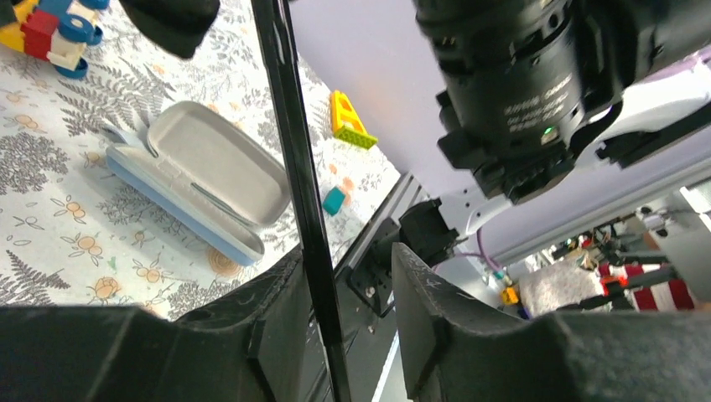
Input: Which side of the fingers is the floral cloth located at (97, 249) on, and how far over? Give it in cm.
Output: left: 22.7 cm
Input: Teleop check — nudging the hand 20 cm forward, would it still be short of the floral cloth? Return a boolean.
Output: false
